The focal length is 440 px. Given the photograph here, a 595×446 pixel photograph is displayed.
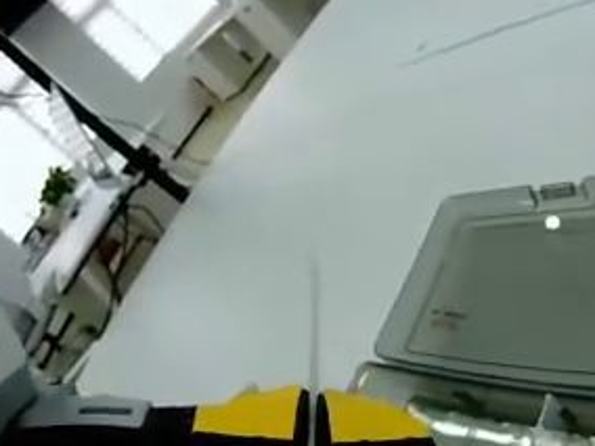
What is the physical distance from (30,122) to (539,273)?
16.142 ft

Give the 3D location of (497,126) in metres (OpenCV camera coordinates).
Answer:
(0.162, -0.076, 0.326)

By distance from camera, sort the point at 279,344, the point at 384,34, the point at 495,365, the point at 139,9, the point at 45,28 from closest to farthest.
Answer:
the point at 495,365, the point at 279,344, the point at 384,34, the point at 45,28, the point at 139,9

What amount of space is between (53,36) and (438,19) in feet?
16.414

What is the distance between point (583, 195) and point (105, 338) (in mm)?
730

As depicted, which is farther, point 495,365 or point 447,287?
point 447,287

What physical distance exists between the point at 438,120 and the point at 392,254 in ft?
0.487

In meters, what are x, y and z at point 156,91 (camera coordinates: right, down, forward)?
(-1.629, -1.487, 4.731)

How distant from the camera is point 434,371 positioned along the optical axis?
0.653 feet

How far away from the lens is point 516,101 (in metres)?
0.327

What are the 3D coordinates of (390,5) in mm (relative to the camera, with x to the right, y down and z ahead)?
(165, -386, 708)

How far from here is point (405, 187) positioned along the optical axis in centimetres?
37.1

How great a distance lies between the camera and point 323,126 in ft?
1.886

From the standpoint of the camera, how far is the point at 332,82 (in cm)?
65.9

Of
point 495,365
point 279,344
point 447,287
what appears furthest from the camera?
point 279,344

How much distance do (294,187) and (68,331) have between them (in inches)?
150.09

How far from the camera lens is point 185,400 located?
0.411m

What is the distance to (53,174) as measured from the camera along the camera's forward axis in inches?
116.66

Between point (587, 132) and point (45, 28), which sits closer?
point (587, 132)

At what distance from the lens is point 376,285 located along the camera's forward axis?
1.067 feet

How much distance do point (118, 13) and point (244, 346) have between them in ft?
17.019

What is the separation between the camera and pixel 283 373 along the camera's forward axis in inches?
13.28

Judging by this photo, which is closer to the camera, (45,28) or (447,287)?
(447,287)
